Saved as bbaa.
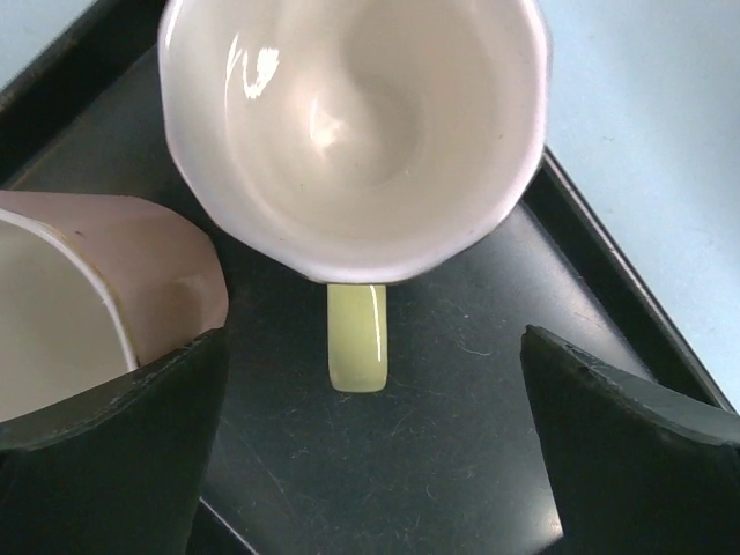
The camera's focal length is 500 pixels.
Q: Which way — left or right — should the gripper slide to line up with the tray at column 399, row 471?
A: Right.
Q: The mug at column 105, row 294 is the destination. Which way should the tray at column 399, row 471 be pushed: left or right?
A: Left.
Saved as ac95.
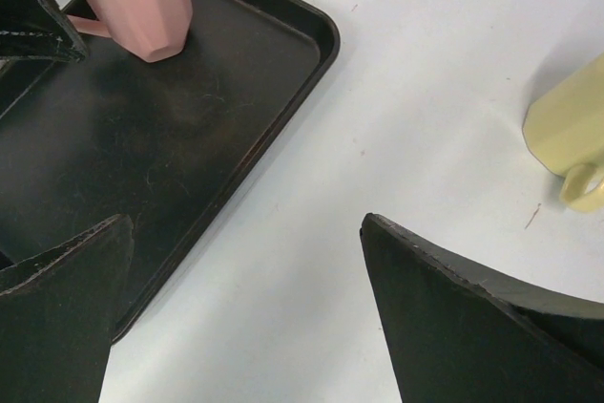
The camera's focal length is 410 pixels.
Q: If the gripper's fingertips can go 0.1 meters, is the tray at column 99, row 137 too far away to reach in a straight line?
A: Yes.
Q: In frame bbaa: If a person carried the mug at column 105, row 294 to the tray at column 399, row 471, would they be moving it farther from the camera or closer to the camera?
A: Farther.
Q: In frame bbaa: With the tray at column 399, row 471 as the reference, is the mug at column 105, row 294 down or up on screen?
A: Up.
